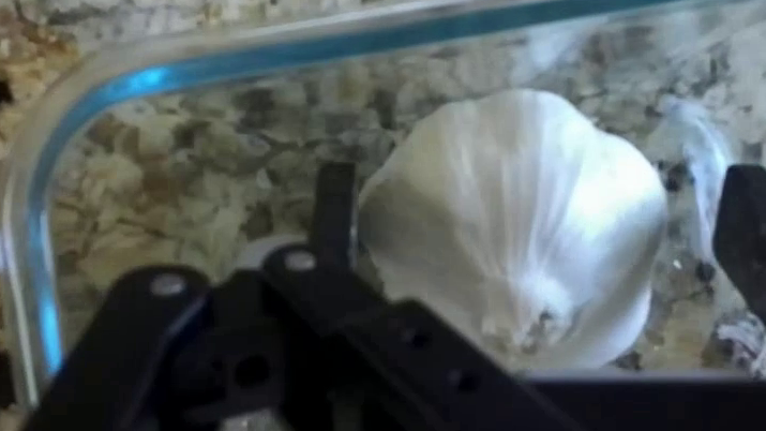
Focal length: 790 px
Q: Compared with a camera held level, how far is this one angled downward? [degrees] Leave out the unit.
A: 84
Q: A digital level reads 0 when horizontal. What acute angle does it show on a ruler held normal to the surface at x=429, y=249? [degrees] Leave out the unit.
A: 54
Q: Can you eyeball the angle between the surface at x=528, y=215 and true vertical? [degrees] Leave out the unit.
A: 77
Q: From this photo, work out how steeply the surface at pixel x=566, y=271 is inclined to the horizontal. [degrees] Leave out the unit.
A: 18
